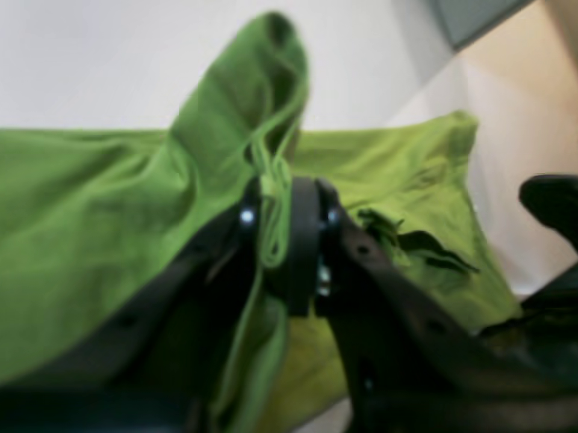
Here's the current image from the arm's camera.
Q: What distance separates the shirt at (59,229) from the point at (60,341)? (Unit: mm)
A: about 52 mm
Q: What distance separates the point at (418,134) from the point at (170,89)? (Unit: mm)
A: about 250 mm
Q: What distance separates the point at (337,130) from the point at (376,38)? (Unit: mm)
A: about 164 mm
